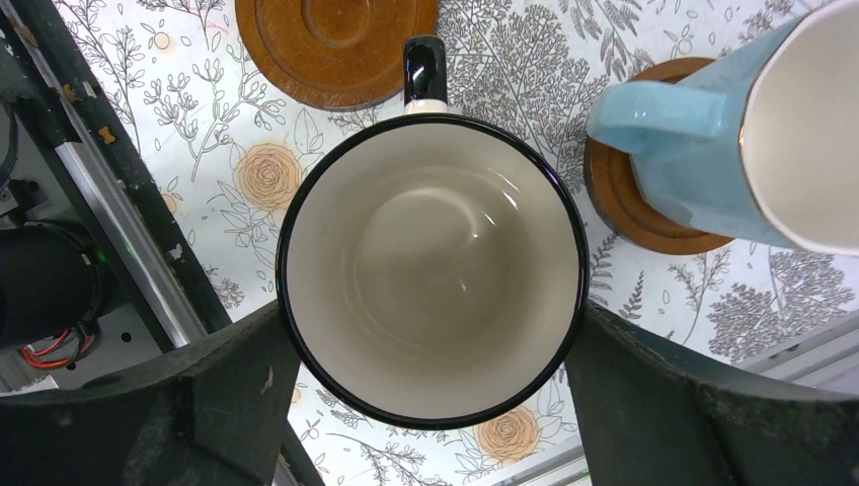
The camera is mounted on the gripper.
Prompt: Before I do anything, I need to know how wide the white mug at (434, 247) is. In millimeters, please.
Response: 87

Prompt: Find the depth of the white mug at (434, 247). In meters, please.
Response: 0.143

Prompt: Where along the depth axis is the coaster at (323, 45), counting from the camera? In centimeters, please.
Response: 24.1

